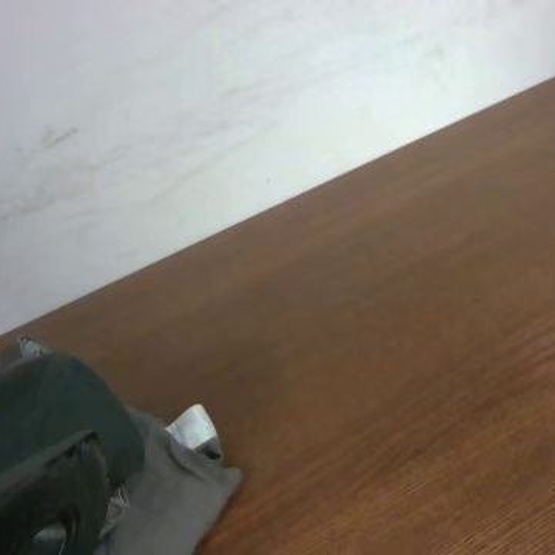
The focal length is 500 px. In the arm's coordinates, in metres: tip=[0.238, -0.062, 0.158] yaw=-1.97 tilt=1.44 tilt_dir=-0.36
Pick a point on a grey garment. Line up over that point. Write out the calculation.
Grey garment: pixel (182, 487)
Going straight down, the gripper lands: below the image
Offset right in the image ≈ -0.141 m
Offset up in the image ≈ 0.105 m
Image right, in the arm's axes = (cos(yaw), sin(yaw)) = (cos(-1.97), sin(-1.97)) = (-0.389, -0.921)
Image up, in the arm's axes = (-sin(yaw), cos(yaw)) = (0.921, -0.389)
Move = offset right · image right + offset up · image up = -0.141 · (-0.389, -0.921) + 0.105 · (0.921, -0.389) = (0.152, 0.089) m
Goal = tip + move = (0.238, -0.062) + (0.152, 0.089) = (0.390, 0.027) m
Distance to move = √(0.152² + 0.089²) = 0.176 m
Already lined up (within 0.02 m)? 0.176 ≥ 0.02, so no
